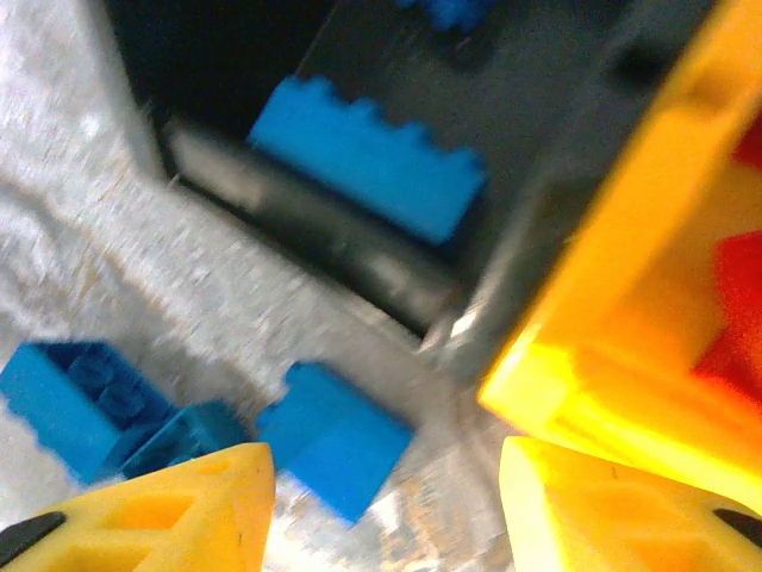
Input: relative to the blue brick at column 387, row 167, is the yellow bin at column 593, row 378 down or up in the photo
[A] up
[B] down
Output: [B]
Input: Would a person carrying the blue brick at column 387, row 167 over to the yellow bin at column 593, row 378 have to move it toward the right or the left side of the photo?
[A] right
[B] left
Output: [A]
Input: Compared with 4 centimetres, is the blue brick at column 387, row 167 wider?
[A] No
[B] Yes
Output: [A]
